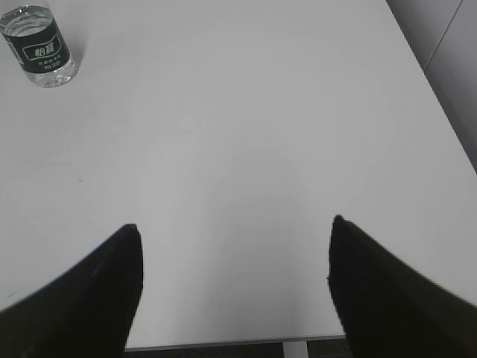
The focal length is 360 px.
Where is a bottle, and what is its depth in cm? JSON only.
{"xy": [39, 46], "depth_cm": 42.8}
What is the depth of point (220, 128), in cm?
43.5
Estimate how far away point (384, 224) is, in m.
0.364
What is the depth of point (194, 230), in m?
0.357
